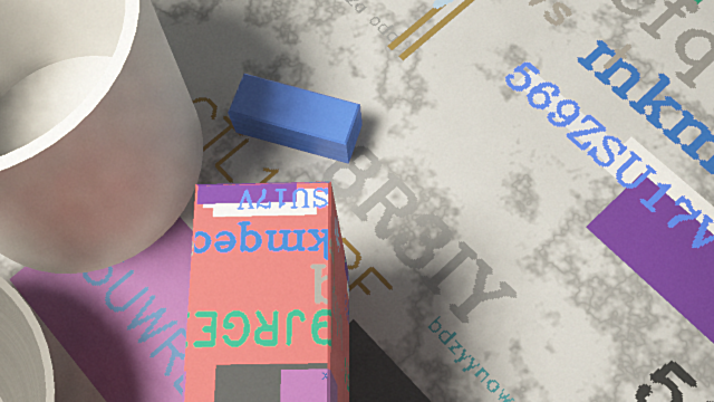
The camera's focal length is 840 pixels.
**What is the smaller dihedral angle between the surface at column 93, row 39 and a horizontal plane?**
approx. 88°

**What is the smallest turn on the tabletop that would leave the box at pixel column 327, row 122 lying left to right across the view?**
approx. 18°

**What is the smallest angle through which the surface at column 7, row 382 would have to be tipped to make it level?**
approx. 52°

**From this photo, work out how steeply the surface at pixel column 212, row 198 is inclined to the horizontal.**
approx. 0°

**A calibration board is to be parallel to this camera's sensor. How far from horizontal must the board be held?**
approx. 21°

